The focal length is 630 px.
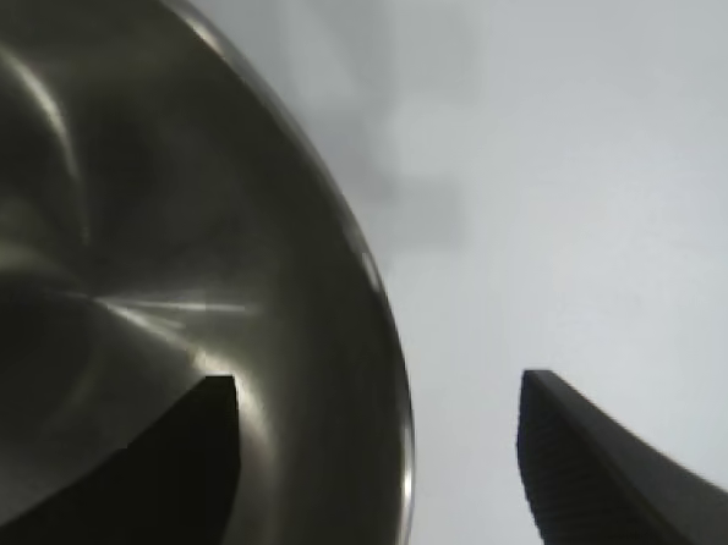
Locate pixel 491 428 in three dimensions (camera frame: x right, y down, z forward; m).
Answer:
(0.043, 0.053, 0.215)

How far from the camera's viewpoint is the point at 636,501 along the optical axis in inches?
2.98

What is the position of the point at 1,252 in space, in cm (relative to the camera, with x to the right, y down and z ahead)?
(-10.4, -0.6, 18.3)

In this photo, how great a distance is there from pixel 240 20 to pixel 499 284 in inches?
4.56

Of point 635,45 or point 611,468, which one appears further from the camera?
point 635,45

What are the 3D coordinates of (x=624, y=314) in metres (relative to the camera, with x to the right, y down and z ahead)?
(0.085, 0.014, 0.206)

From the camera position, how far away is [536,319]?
20.7 centimetres

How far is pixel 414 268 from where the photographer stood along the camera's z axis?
8.04 inches

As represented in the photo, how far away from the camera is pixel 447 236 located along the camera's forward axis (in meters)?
0.202

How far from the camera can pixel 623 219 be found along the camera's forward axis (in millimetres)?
200

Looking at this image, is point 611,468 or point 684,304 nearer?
point 611,468

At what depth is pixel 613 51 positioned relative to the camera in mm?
191

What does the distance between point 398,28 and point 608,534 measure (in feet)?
0.506

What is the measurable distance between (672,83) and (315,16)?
0.111 m

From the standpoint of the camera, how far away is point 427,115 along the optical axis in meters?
0.195

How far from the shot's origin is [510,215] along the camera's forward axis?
0.201 metres

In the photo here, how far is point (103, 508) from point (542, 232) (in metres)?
0.159

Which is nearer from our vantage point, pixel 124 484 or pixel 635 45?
pixel 124 484

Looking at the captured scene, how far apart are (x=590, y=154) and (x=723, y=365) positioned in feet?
0.275

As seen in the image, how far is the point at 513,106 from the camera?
0.194 m
